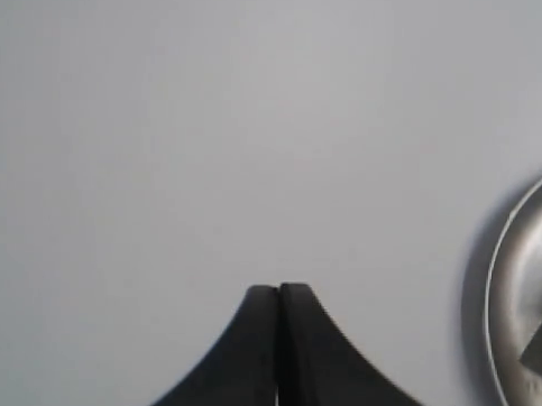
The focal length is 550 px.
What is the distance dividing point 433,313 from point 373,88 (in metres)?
0.173

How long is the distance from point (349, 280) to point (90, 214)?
7.72 inches

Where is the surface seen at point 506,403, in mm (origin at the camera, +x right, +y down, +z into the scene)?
(146, 124, 344)

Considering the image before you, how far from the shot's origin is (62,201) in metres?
0.416

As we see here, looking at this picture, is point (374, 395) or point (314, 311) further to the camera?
point (314, 311)

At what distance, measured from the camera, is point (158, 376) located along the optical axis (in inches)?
14.84

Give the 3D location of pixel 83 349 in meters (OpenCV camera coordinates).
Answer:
(-0.129, 0.101, 0.385)

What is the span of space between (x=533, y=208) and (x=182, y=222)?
0.248 meters

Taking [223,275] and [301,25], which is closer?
[223,275]

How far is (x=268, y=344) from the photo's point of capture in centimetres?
8.9

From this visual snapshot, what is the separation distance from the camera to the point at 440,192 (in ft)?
1.312

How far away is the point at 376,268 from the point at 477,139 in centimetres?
12.3

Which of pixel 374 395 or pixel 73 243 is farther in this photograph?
pixel 73 243

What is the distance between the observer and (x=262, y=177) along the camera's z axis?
16.17 inches

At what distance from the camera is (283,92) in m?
0.428

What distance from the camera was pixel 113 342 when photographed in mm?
385

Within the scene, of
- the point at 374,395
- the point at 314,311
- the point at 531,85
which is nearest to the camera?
the point at 374,395

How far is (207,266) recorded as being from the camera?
39.6cm

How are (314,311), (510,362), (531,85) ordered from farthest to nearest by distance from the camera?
1. (531,85)
2. (510,362)
3. (314,311)

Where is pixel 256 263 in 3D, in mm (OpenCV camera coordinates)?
(-10, 43, 394)

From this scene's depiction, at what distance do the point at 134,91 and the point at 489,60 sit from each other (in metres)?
0.277

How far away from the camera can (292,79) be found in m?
0.430

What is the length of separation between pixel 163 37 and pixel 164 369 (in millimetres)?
257
